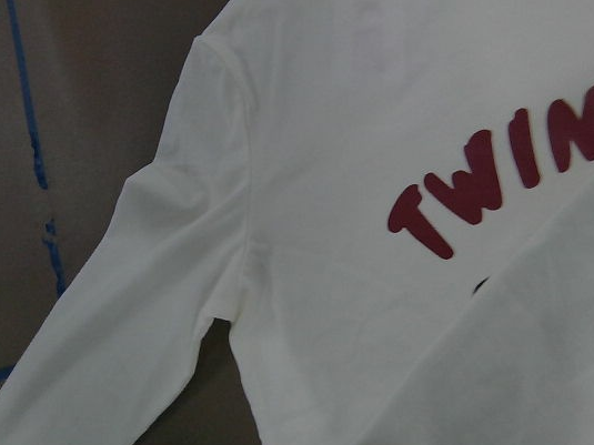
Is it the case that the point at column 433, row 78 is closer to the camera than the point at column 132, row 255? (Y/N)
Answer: Y
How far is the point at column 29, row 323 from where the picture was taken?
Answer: 44.0 cm
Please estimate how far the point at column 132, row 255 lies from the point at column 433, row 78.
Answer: 25.6 cm
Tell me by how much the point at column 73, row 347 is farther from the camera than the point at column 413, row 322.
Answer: 10.2 cm
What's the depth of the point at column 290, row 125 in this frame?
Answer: 36.0 cm
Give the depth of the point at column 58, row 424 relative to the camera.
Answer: 41.3 cm
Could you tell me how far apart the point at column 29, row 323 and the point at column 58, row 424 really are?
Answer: 8.9 cm
